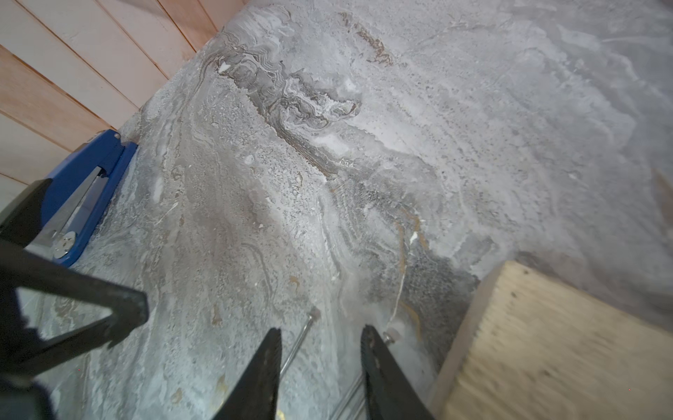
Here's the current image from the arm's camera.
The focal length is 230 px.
the wooden block near (550, 355) L/R: right
